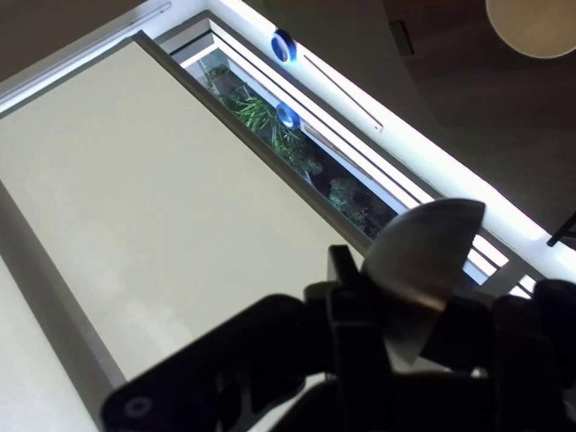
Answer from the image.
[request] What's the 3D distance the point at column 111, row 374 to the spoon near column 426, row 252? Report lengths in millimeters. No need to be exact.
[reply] roughly 931 mm
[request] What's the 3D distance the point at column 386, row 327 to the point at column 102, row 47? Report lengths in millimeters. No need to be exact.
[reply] roughly 1447 mm
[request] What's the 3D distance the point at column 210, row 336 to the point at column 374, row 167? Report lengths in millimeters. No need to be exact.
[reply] roughly 1169 mm
